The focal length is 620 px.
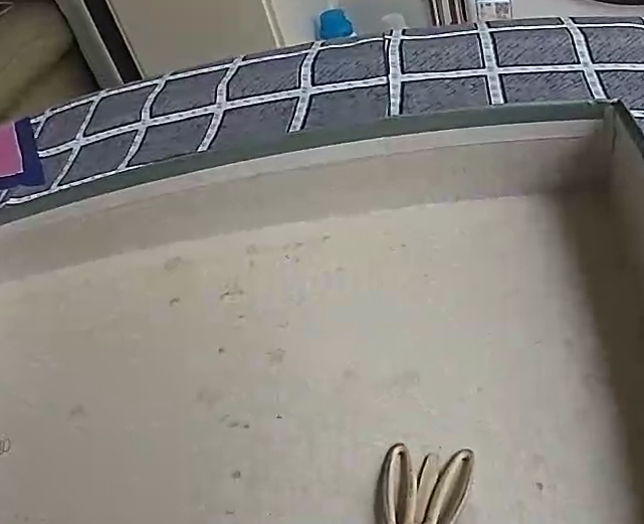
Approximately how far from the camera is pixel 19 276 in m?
0.241

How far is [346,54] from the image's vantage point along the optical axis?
0.297 metres

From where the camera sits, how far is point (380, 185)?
20.2 centimetres

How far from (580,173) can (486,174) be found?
0.030 meters

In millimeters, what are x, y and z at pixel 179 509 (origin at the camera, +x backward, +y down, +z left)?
(-149, 63, 38)

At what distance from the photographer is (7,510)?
163mm

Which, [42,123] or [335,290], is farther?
[42,123]

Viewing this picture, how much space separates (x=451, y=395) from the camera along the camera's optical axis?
6.03 inches

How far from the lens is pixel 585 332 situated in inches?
6.14

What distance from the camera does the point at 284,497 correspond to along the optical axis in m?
0.144

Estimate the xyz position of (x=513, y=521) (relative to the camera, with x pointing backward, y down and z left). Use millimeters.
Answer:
(-126, 57, -43)

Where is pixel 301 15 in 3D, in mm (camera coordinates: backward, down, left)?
(-1051, -446, 41)

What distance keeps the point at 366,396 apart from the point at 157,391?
0.212 ft

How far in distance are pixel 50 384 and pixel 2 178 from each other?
0.622 feet

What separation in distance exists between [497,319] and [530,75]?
0.139 metres

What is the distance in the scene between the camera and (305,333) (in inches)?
7.07

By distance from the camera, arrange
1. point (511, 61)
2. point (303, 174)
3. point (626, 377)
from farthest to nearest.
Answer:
point (511, 61), point (303, 174), point (626, 377)

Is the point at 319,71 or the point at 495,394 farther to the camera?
the point at 319,71

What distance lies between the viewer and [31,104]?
2.973 feet

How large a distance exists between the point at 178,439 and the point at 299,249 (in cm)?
7.4

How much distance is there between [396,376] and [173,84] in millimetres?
234

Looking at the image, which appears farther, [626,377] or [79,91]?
[79,91]

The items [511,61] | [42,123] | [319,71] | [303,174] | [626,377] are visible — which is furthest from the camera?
[42,123]
